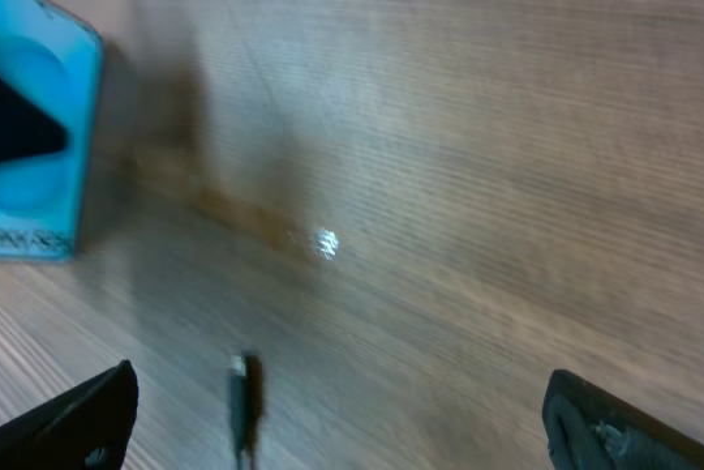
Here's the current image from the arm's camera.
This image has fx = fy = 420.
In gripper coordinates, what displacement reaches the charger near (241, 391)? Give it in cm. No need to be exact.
4 cm to the left / 7 cm down / 7 cm forward
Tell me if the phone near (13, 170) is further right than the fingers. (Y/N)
N
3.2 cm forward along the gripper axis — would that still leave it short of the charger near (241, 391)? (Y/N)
Y
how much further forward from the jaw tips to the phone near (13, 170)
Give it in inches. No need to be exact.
5 in
